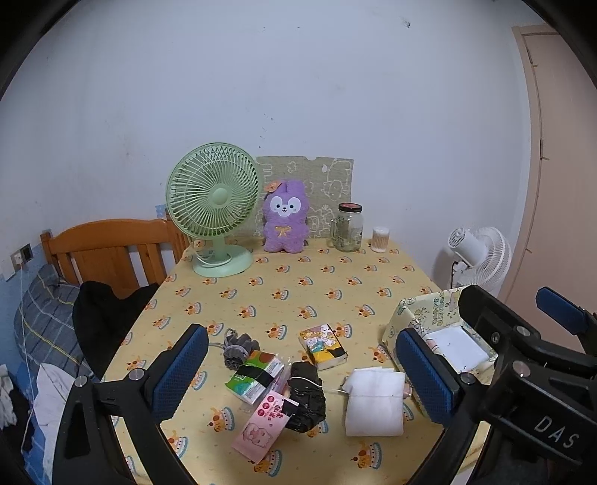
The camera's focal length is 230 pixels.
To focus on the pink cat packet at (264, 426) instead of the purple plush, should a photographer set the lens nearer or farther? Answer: Nearer.
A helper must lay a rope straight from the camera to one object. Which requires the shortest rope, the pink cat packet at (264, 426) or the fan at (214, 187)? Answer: The pink cat packet.
